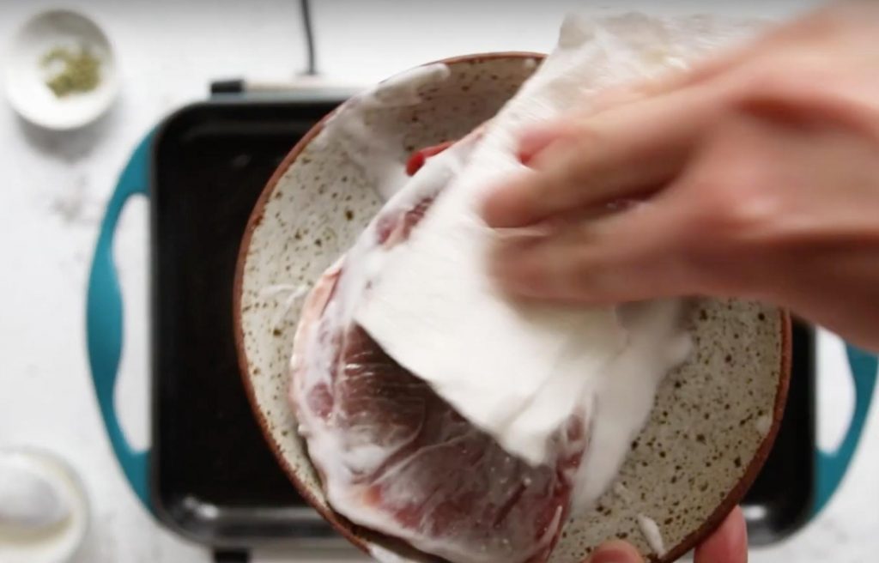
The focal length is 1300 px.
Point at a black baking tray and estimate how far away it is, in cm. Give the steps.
Pixel: (203, 345)
Edge pixels: (154, 293), (803, 519)
Apparent size = √((803 − 154)² + (519 − 293)²) = 687 px
Real size ≈ 37.4 cm
Depth = focal length × real size ÷ apparent size = 1300 × 37.4 ÷ 687 = 70.8 cm
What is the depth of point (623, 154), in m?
0.45
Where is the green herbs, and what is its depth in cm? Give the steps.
Pixel: (72, 70)
Edge pixels: (43, 66), (100, 73)
Apparent size = √((100 − 43)² + (73 − 66)²) = 57 px
Real size ≈ 3.3 cm
Depth = focal length × real size ÷ apparent size = 1300 × 3.3 ÷ 57 = 75.3 cm
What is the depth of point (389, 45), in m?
0.74
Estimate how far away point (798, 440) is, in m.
0.69
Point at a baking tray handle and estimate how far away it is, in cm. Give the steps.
Pixel: (112, 321)
Edge pixels: (141, 499), (146, 136)
Apparent size = √((146 − 141)² + (499 − 136)²) = 363 px
Real size ≈ 19.8 cm
Depth = focal length × real size ÷ apparent size = 1300 × 19.8 ÷ 363 = 70.9 cm
